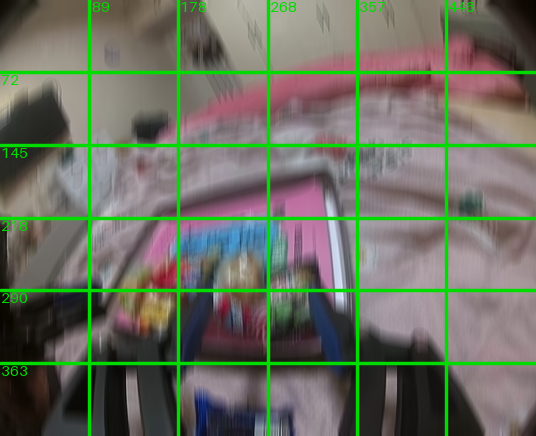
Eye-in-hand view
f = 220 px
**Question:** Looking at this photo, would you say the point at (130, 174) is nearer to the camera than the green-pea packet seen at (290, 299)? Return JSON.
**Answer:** {"value": false}

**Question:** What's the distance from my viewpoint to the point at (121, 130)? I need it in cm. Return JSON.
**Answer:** {"value_cm": 169.6}

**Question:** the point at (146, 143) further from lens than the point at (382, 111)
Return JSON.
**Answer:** {"value": true}

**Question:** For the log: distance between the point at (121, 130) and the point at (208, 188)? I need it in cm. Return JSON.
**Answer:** {"value_cm": 208.2}

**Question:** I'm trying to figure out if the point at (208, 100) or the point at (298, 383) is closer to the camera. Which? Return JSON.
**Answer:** {"value": "point at (298, 383)"}

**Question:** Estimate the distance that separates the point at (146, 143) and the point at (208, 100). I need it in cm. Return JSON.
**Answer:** {"value_cm": 164.2}

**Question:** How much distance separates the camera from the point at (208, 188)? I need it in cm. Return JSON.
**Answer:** {"value_cm": 40.3}

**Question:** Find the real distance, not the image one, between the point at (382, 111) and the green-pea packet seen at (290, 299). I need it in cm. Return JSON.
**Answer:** {"value_cm": 44.8}

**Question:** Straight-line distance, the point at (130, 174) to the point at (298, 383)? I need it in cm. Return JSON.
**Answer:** {"value_cm": 80.1}

